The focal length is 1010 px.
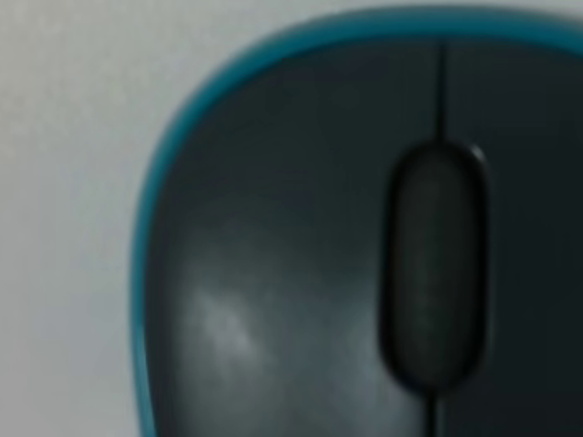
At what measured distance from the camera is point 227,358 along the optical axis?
0.088 meters

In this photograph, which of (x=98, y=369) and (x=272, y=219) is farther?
(x=98, y=369)

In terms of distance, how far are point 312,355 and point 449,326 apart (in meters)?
0.012

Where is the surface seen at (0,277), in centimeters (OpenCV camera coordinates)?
(-3.3, 0.7, 12.1)

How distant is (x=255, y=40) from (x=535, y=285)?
0.133 feet

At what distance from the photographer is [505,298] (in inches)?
3.37

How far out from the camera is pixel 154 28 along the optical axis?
10.7 cm

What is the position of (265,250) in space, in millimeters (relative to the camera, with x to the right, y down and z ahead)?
(-2, 3, 88)

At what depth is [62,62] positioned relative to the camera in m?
0.110

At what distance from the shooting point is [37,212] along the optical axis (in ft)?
0.385

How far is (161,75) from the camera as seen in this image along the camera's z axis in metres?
0.109

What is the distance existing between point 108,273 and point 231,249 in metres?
0.034

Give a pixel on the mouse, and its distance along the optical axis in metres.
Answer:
(438, 345), 0.085 metres

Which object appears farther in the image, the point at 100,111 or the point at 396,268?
the point at 100,111

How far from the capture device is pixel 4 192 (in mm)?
117

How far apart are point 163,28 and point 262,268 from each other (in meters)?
0.032

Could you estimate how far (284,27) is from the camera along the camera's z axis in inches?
4.16
